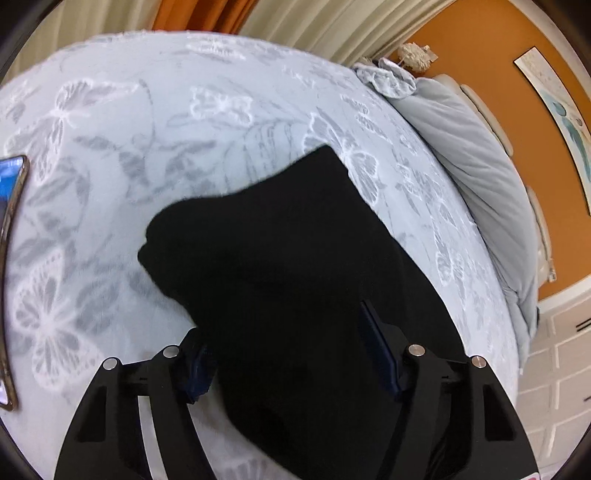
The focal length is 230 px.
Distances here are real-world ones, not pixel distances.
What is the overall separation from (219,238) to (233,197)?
0.032 metres

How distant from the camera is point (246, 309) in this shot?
0.365ft

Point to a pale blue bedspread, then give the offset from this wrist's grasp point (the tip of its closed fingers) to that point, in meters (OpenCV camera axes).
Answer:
[155, 122], offset (-0.109, -0.132, 0.002)

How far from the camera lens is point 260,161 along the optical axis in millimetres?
174

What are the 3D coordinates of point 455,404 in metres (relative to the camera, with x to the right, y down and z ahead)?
(0.057, 0.056, 0.052)

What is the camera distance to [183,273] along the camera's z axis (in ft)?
0.336

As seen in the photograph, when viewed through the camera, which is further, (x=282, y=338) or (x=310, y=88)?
(x=310, y=88)

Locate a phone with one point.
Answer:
(11,192)

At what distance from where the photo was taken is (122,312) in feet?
0.284

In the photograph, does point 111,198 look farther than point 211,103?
No

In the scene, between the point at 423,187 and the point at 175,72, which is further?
the point at 423,187

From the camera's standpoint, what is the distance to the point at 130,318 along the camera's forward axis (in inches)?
3.47

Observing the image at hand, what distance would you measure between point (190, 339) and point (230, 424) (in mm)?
57

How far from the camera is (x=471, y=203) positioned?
642 mm

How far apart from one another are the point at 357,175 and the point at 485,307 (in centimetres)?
48.0

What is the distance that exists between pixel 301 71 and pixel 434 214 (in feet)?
1.178

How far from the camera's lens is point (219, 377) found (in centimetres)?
9.7

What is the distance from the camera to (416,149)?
503 millimetres

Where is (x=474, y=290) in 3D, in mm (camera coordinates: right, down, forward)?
(390, 93, 383)

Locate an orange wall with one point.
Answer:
(480, 41)
